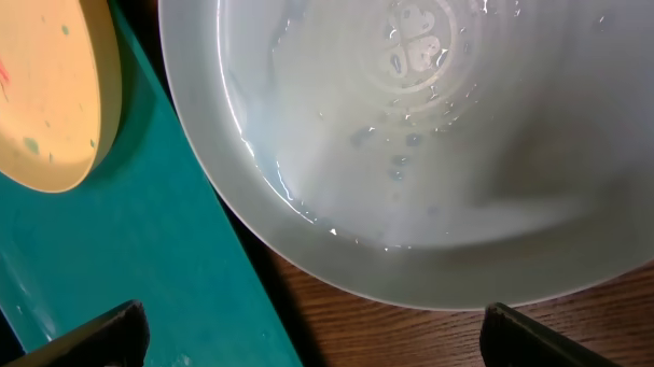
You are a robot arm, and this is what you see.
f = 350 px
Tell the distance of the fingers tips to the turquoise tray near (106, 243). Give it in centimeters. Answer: 19.8
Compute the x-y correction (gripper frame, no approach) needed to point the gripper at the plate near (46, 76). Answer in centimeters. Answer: left: 15.5 / up: 4.9
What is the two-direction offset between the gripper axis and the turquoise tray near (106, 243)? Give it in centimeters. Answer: left: 14.0 / down: 5.8
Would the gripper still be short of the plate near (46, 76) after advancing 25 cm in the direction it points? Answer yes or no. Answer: no
